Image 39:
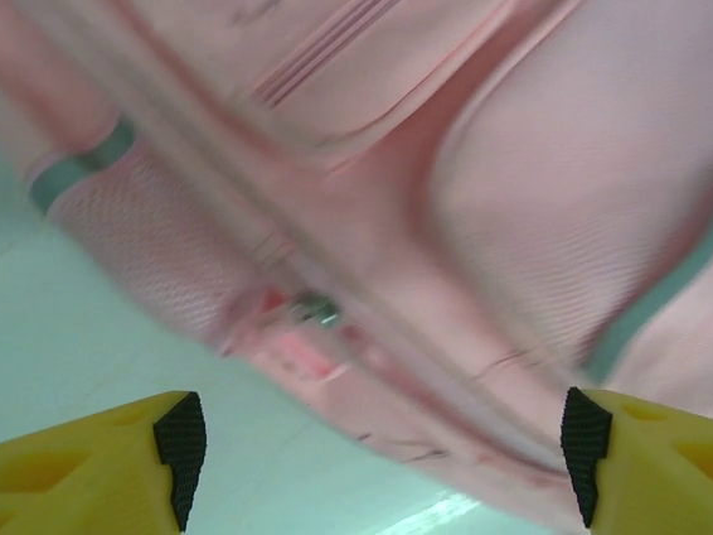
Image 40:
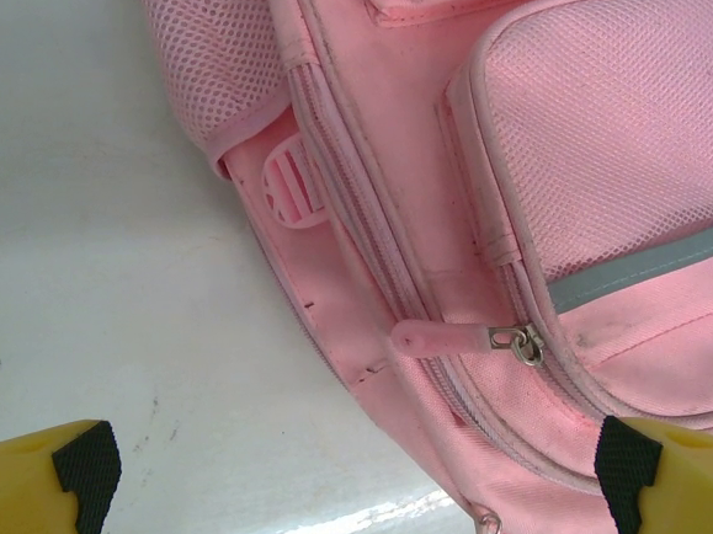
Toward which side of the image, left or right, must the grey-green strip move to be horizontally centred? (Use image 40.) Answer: Left
